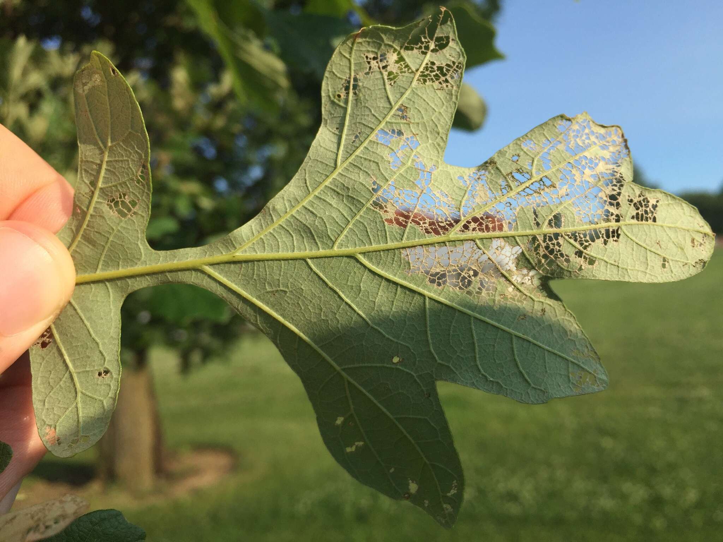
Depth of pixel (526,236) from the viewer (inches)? 54.3 inches
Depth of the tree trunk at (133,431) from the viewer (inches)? 173.2 inches
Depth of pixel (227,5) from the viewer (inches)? 75.1 inches
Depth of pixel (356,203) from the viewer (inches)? 55.6 inches
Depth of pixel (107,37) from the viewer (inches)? 94.9 inches
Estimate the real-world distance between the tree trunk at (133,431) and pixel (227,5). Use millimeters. 3184 millimeters
